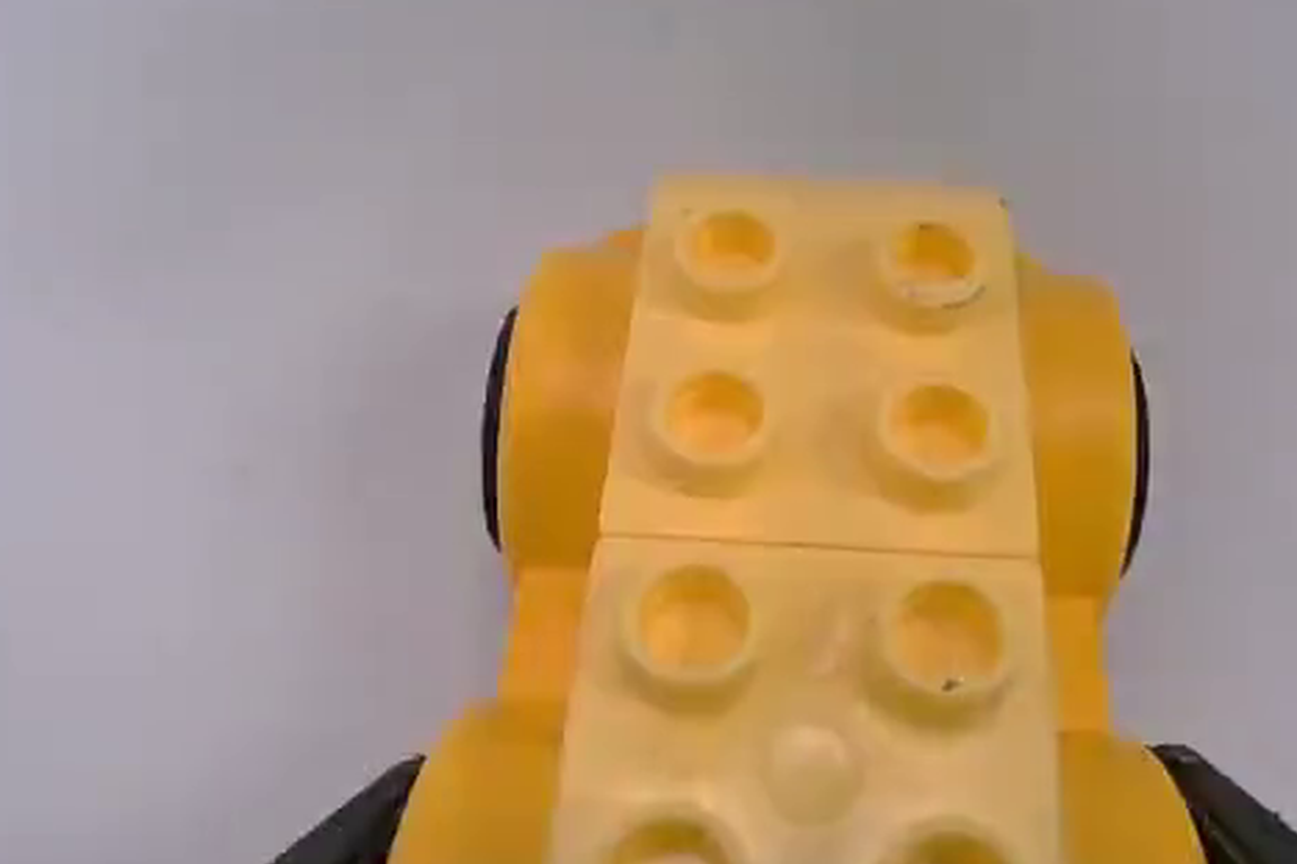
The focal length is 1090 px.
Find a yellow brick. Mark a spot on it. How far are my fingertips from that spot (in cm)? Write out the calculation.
Where the fingertips would meet: at (793, 812), depth ≈ 9.5 cm
Yellow brick: at (823, 379), depth ≈ 8.0 cm
Forward = object depth - fingertip depth = 8.0 - 9.5 = -1.5 cm
Right of the fingertips ≈ 0.2 cm
Down from the fingertips ≈ -3.7 cm
Total distance = sqrt(forward^2 + right^2 + down^2) = sqrt((-1.5)^2 + 0.2^2 + (-3.7)^2) = 4.0 cm
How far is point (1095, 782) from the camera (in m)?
0.077
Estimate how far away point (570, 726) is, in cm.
6.8
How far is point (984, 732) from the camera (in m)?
0.068
